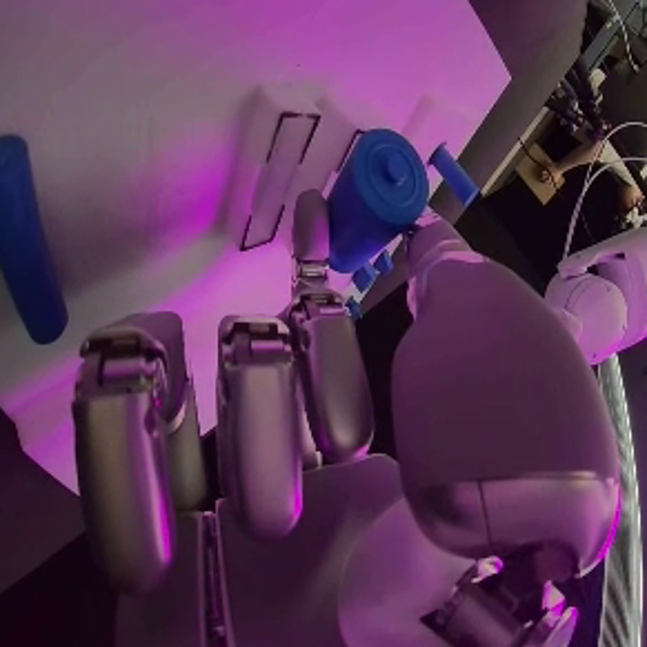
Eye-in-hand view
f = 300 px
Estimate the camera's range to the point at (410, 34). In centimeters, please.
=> roughly 10.6 cm
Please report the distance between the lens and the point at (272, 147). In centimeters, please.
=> roughly 9.4 cm
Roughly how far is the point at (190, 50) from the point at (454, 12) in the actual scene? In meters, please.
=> roughly 0.132 m
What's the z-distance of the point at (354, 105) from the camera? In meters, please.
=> roughly 0.119 m
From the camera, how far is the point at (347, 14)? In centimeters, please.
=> roughly 8.2 cm
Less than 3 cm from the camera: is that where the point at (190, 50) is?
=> no
